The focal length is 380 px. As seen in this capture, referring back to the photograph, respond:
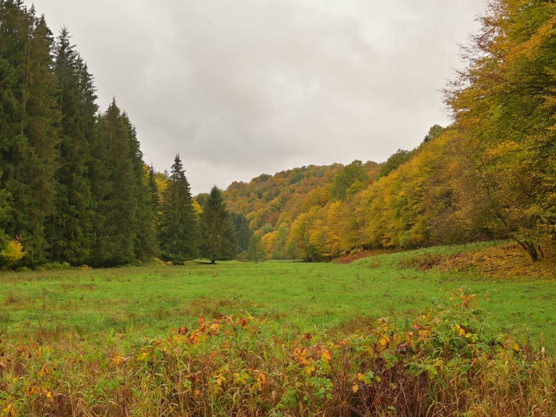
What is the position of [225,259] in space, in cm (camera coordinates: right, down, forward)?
(-941, 887, 6686)

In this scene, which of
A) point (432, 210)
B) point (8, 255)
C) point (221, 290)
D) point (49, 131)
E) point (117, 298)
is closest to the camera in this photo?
point (117, 298)

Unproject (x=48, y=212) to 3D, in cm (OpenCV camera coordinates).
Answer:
(-1894, 30, 3064)

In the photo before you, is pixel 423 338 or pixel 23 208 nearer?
pixel 423 338

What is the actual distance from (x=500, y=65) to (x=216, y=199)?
5270cm

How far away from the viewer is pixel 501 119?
18.9 meters

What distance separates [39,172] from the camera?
30177 mm

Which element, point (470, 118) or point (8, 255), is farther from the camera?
point (8, 255)

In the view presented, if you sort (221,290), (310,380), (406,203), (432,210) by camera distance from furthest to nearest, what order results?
1. (406,203)
2. (432,210)
3. (221,290)
4. (310,380)

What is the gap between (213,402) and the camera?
387cm

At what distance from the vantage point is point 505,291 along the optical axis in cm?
1449

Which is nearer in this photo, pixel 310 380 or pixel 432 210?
pixel 310 380

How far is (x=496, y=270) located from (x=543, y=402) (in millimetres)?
18748

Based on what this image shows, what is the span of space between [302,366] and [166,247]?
53.7 m

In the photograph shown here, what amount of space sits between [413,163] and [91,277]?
38687mm

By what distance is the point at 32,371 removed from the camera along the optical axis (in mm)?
4128

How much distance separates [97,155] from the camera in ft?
137

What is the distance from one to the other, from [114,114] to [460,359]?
49158mm

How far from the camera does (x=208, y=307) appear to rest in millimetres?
11760

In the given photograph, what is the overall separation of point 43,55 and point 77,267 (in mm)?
19178

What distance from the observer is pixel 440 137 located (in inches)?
1904

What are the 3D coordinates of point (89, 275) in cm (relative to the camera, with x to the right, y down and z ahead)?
(-1246, 442, 2479)

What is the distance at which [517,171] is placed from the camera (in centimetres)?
1866
